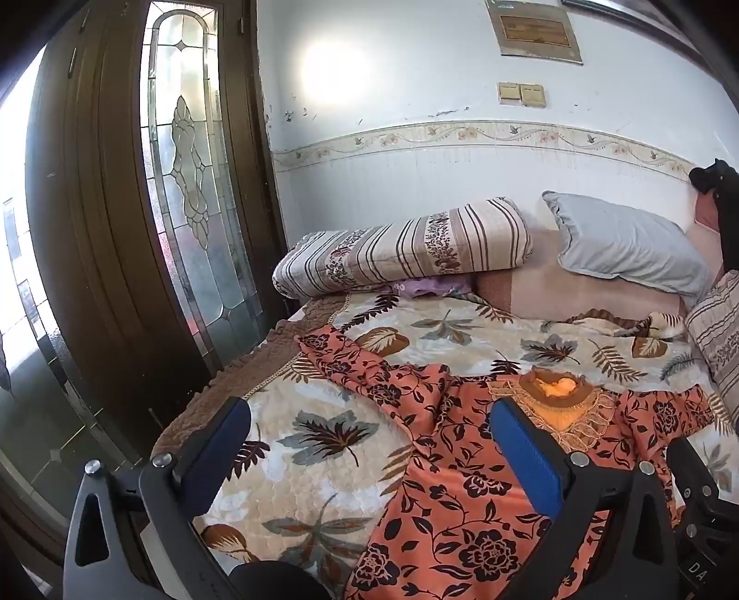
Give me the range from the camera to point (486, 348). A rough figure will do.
approx. 61 cm
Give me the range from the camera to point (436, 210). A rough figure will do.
approx. 100 cm
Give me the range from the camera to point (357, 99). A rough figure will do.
approx. 88 cm
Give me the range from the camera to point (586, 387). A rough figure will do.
approx. 43 cm
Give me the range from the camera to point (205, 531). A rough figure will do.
approx. 28 cm
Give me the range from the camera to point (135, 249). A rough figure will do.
approx. 61 cm
